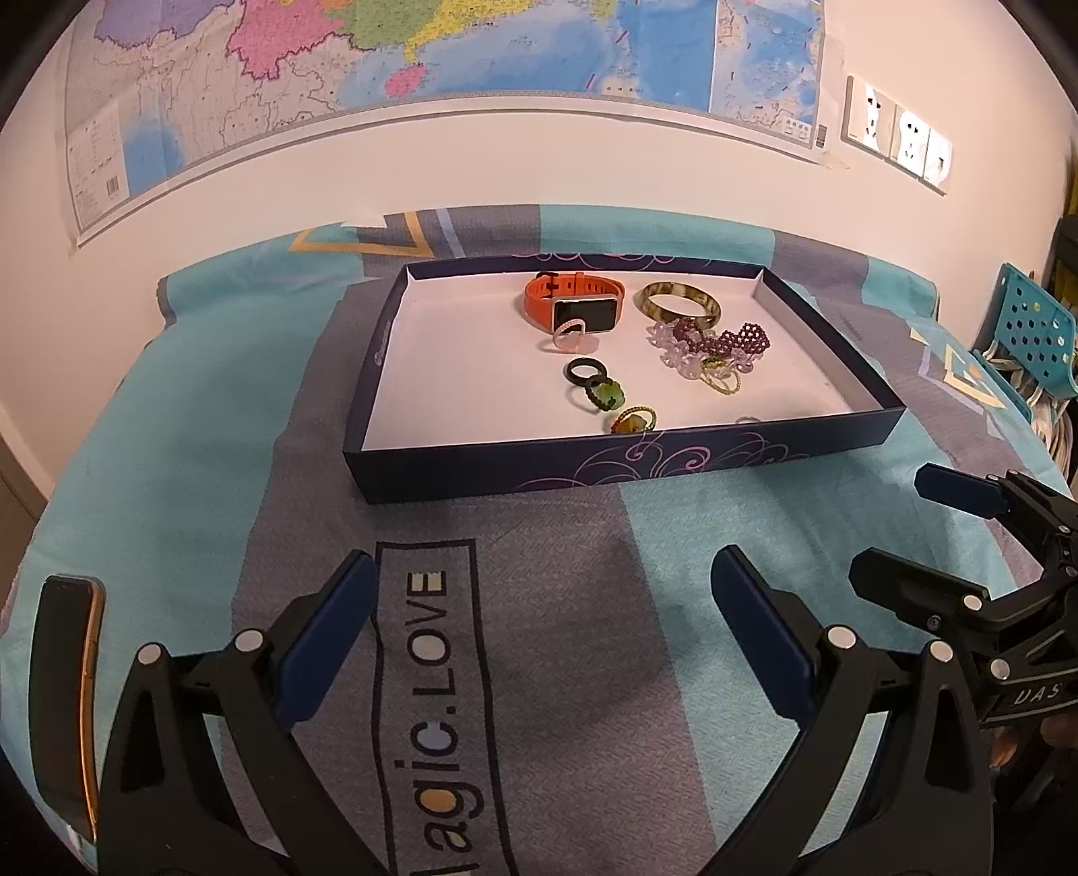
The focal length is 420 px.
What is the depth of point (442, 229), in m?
0.332
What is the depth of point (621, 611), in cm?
13.8
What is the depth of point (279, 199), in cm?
29.4
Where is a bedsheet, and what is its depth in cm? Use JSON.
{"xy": [608, 731], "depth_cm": 10.6}
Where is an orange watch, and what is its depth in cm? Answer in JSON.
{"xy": [556, 299], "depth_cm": 23.8}
